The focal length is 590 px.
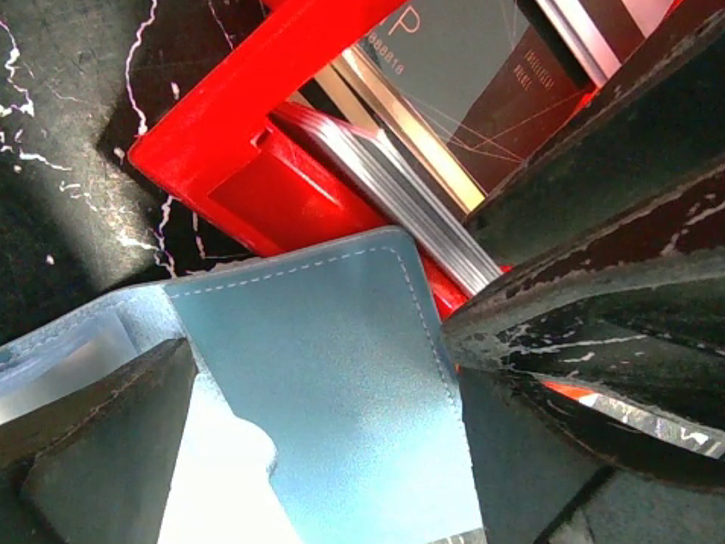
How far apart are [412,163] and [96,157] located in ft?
0.274

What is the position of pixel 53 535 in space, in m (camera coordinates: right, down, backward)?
(-0.040, 0.034, -0.074)

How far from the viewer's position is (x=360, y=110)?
0.523ft

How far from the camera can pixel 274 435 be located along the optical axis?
6.12 inches

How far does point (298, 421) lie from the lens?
0.154 meters

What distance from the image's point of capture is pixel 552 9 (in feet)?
0.571

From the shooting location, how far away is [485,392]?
126 millimetres

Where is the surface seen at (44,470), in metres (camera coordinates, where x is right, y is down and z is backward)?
(-0.040, 0.025, -0.071)

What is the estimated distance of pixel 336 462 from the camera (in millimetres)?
159

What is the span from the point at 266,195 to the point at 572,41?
0.113m

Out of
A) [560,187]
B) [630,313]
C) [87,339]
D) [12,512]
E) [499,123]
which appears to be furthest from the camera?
[499,123]

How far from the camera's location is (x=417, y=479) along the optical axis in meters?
0.164

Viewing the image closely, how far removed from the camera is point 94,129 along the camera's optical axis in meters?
0.134

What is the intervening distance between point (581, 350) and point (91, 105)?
11.6cm

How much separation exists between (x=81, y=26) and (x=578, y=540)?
13.8cm

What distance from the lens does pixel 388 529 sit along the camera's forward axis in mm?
171

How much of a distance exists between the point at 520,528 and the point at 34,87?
133 mm

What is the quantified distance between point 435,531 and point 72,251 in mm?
126

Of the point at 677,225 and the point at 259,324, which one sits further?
the point at 259,324

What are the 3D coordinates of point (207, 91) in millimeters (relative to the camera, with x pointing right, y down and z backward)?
(-28, -32, -104)

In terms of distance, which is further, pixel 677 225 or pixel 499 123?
pixel 499 123

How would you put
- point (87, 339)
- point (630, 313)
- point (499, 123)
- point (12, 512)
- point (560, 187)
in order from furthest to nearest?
point (499, 123)
point (87, 339)
point (560, 187)
point (630, 313)
point (12, 512)
